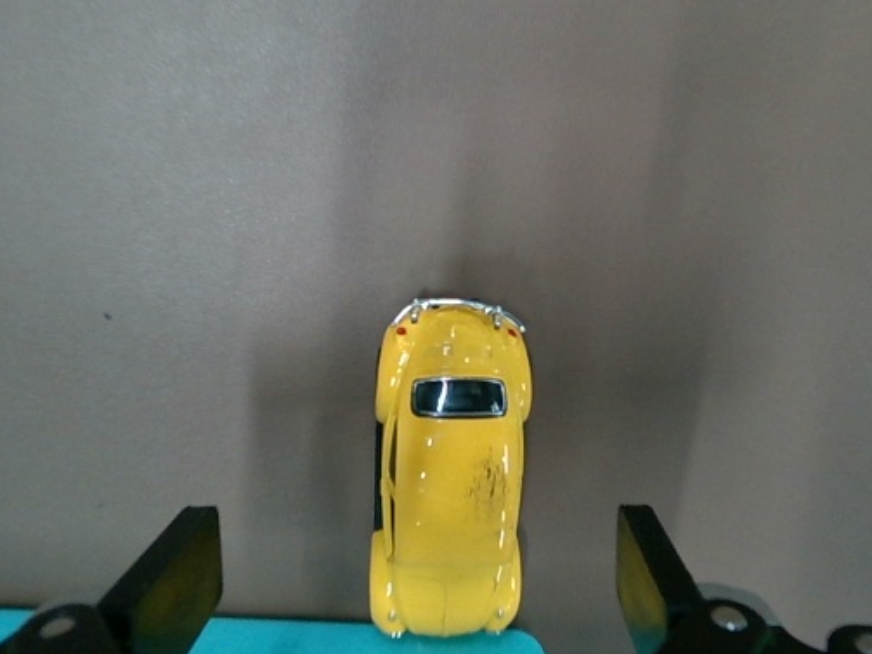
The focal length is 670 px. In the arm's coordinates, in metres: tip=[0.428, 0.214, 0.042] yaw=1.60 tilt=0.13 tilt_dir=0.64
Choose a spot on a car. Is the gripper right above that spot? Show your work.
Car: at (455, 394)
Spot straight below the gripper: (420, 493)
Gap right in the picture ≈ 0.010 m
Gap up in the picture ≈ 0.026 m
Picture right, in the arm's axes = (cos(yaw), sin(yaw)) = (cos(1.60), sin(1.60)) = (-0.029, 1.000)
Picture up, in the arm's axes = (-sin(yaw), cos(yaw)) = (-1.000, -0.029)
Move = gap right × picture right + gap up × picture up = 0.010 × (-0.029, 1.000) + 0.026 × (-1.000, -0.029) = (-0.026, 0.009) m
New position = tip + move = (0.428, 0.214) + (-0.026, 0.009) = (0.402, 0.223) m
Length of the move = √((-0.026)² + 0.009²) = 0.028 m
Lined up (within 0.02 m)? 0.028 ≥ 0.02, so no
